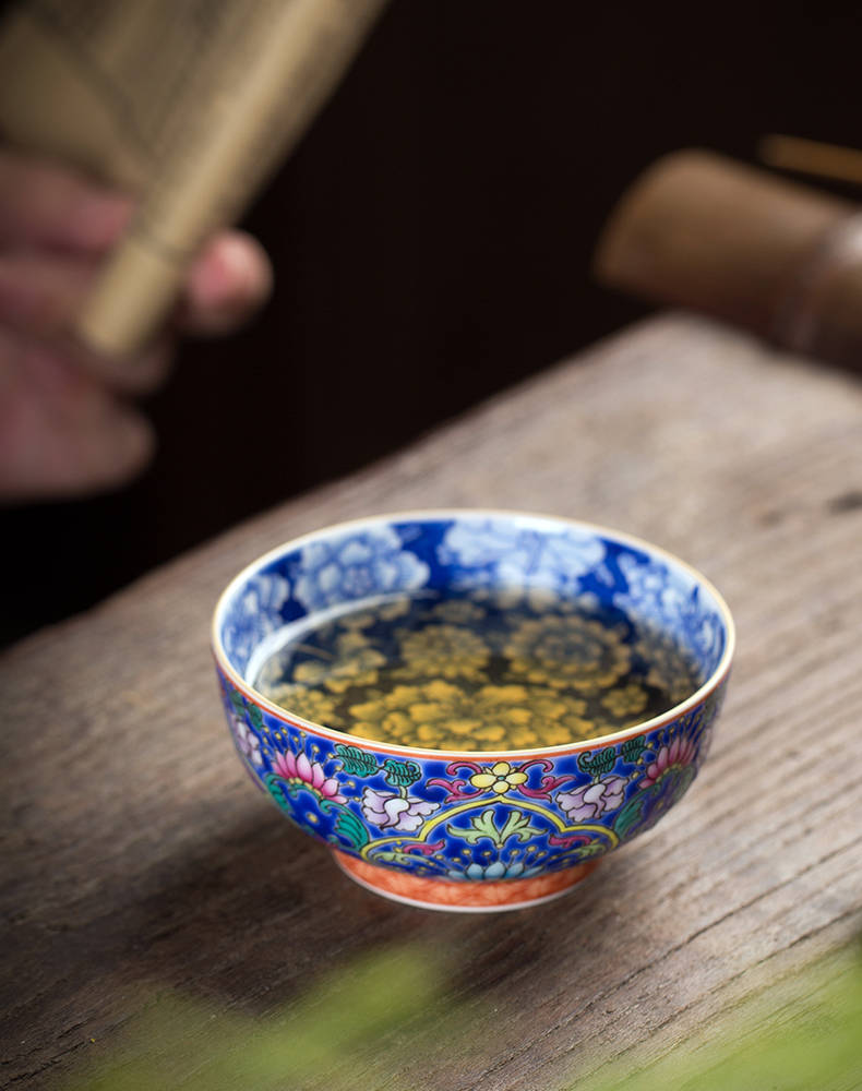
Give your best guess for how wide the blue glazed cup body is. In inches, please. Approx. 2.8 inches
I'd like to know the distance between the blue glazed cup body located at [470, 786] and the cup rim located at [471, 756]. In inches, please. Approx. 0.2 inches
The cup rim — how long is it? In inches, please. Approx. 2.9 inches
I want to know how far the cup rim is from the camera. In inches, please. Approx. 9.6 inches
